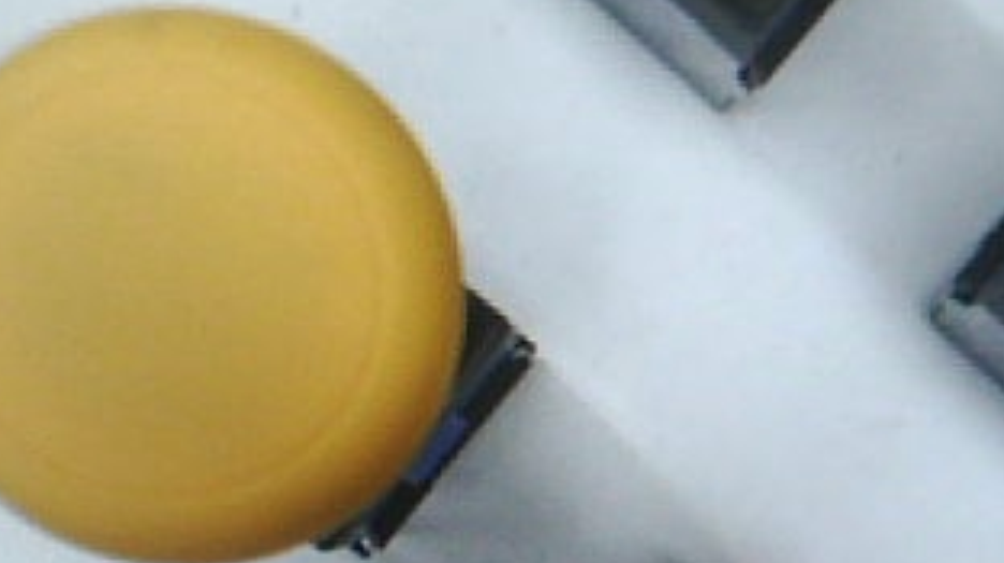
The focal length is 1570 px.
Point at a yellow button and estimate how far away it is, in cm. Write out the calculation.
Location: (181, 284)
Edges: (181, 11), (181, 561)
Size in pixels = 561 − 11 = 550 px
True size ≈ 3.7 cm
Distance = focal length × true size ÷ size in pixels = 1570 × 3.7 ÷ 550 = 10.6 cm
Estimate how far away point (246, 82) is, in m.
0.107
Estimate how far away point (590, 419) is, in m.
0.186
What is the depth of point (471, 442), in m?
0.185
